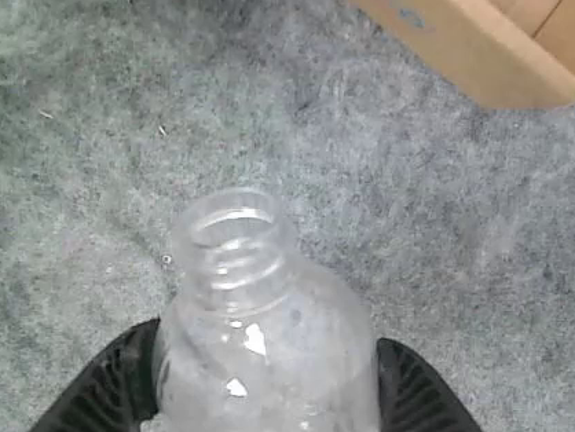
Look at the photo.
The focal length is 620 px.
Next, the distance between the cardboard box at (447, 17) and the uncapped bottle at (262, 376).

I get 8.9 cm.

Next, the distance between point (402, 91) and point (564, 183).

I get 5.9 cm.

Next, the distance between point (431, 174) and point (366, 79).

I get 3.5 cm.

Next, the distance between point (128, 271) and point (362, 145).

I get 8.0 cm.

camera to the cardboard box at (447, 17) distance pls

About 14.2 cm from the camera.

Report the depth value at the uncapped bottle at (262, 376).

About 11.8 cm from the camera.

